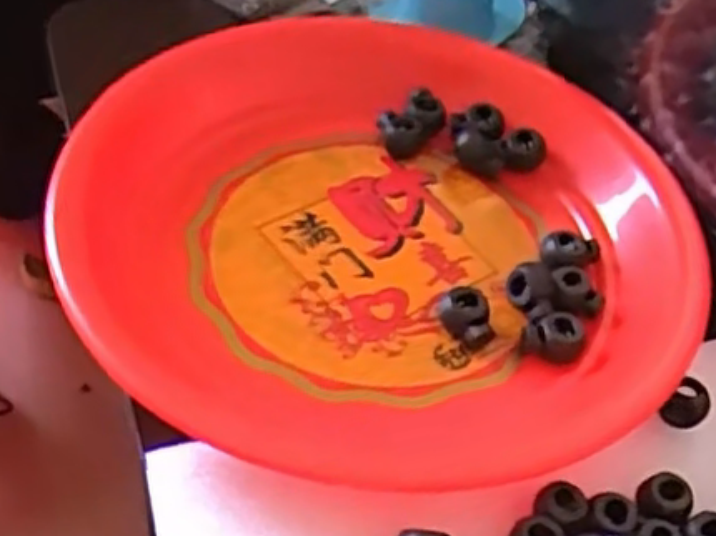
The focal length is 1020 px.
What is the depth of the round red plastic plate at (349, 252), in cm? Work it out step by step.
Edge pixels: (45, 248), (707, 248)
True size ≈ 24.3 cm
Apparent size = 707 − 45 = 662 px
Distance = focal length × true size ÷ apparent size = 1020 × 24.3 ÷ 662 = 37.4 cm
